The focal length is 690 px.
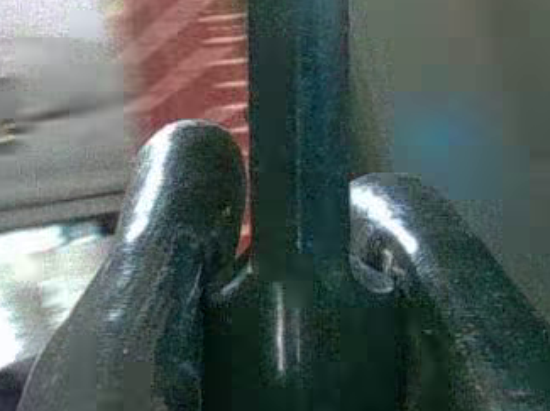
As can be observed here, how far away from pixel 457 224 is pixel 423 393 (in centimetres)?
2.2

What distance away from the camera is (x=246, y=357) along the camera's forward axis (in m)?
0.070

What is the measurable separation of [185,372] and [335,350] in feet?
0.050

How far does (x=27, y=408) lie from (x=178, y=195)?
0.030 meters

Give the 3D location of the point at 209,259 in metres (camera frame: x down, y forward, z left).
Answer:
(0.006, 0.075, 0.007)

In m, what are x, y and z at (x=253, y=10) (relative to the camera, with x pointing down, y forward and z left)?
(-0.020, 0.070, 0.002)

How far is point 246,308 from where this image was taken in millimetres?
70

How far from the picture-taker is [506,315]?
68mm

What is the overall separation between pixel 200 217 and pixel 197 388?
2.1 centimetres

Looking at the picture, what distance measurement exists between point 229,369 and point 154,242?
0.015 meters

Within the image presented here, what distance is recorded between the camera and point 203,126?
3.97 inches

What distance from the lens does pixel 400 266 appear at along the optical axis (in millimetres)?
77

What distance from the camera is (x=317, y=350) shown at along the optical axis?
6.8cm

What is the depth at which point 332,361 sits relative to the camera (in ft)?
0.224

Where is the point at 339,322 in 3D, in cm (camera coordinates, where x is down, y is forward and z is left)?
(1.1, 6.8, -0.6)

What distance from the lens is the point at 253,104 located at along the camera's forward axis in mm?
71

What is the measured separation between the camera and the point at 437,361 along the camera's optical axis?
0.219 ft
